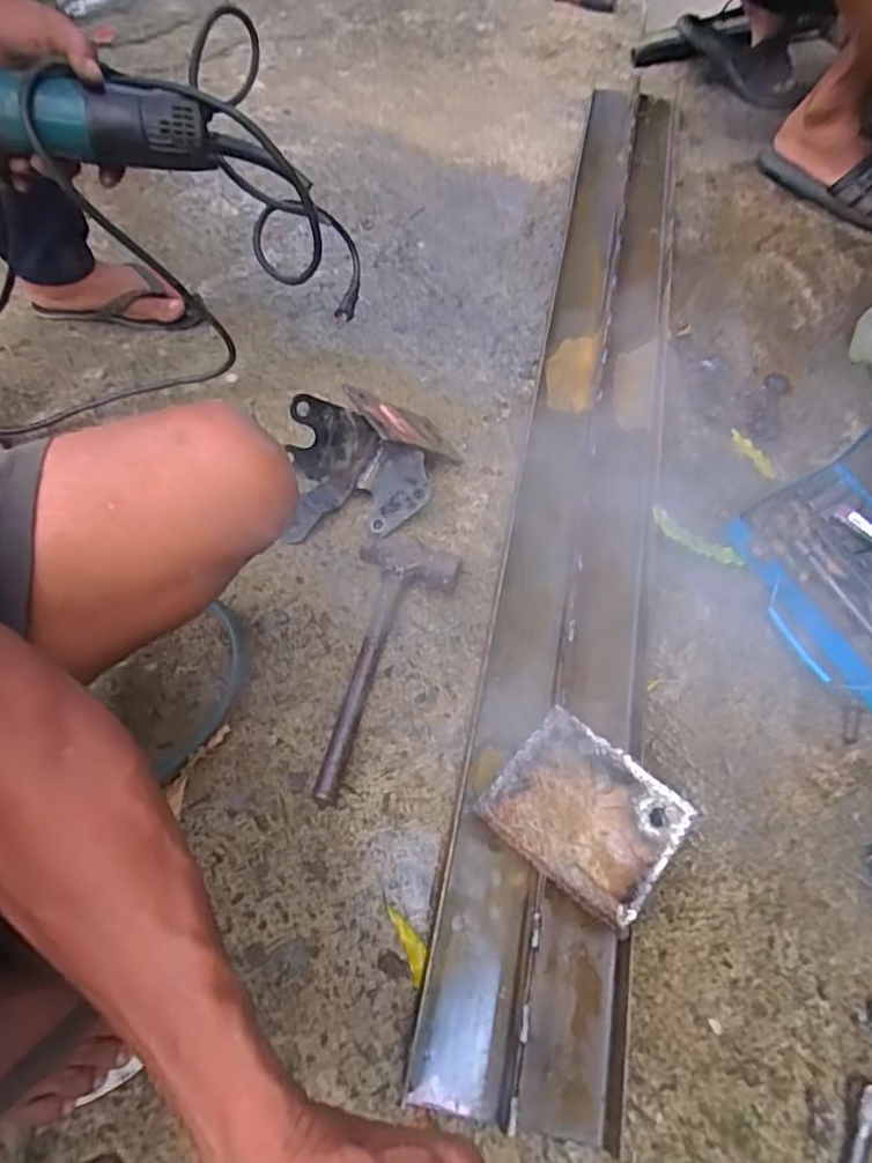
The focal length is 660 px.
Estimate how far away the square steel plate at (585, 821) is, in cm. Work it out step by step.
Endpoints: (512, 757), (661, 877)
Physical span ≈ 15.8 cm
Apparent span = √((661 - 512)² + (877 - 757)²) = 191 px
Distance from the camera = focal length · physical span / apparent span = 660 · 15.8 / 191 = 54.6 cm
